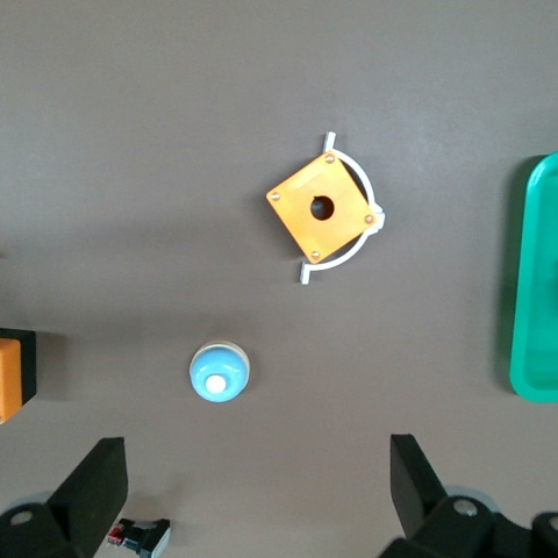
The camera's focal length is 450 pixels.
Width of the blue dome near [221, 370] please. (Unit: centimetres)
That'd be about 6.3 cm.
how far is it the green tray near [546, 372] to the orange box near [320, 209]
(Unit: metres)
Roughly 0.322 m in a straight line.
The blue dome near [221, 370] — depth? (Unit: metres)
The depth is 0.462 m.
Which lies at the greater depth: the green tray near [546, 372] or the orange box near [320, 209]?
The green tray is deeper.
